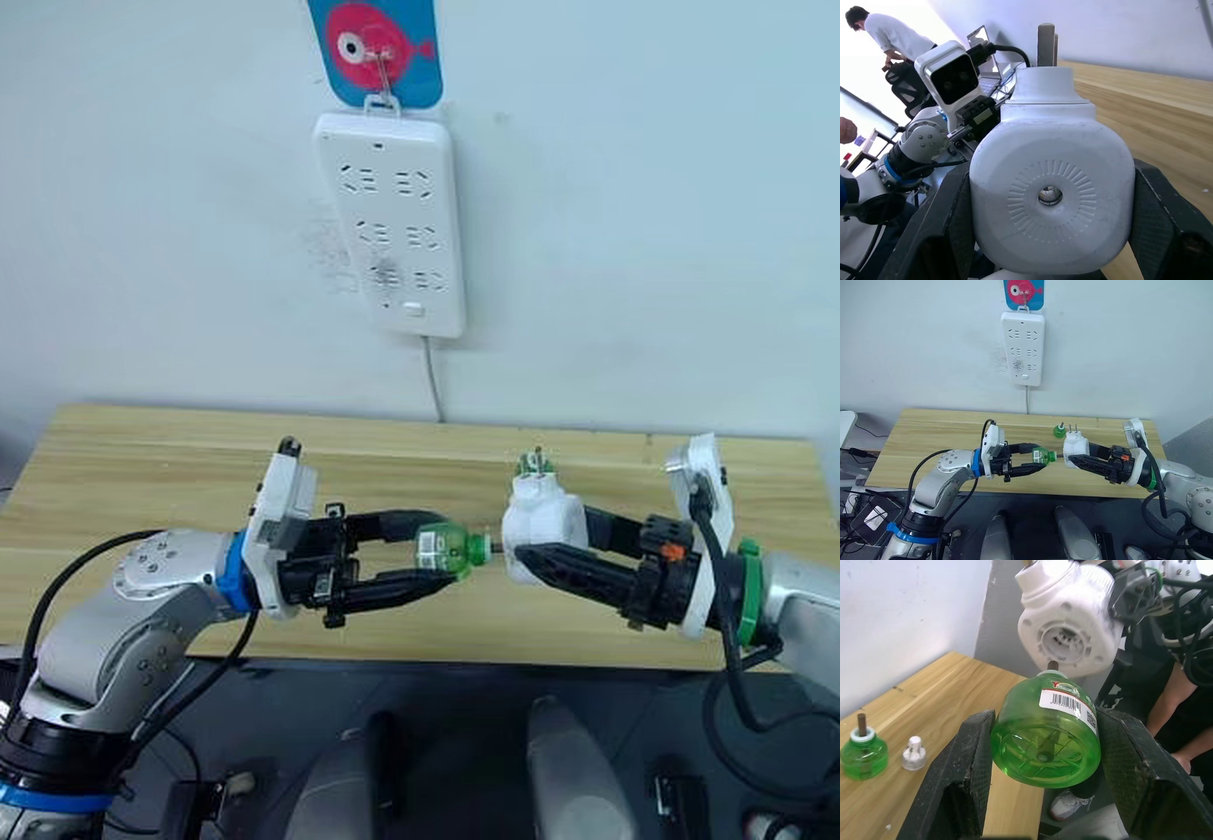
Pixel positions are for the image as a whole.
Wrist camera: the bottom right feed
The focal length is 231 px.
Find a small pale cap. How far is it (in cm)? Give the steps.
Location: (913, 754)
Endpoints: (914, 736), (914, 771)
Span in pixels = 771 − 736 = 35 px
True span ≈ 4.3 cm
Depth = focal length × true span / span in pixels = 231 × 4.3 / 35 = 28.4 cm
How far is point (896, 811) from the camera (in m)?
0.229
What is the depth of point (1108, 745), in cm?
8.5
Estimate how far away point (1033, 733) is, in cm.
8.3
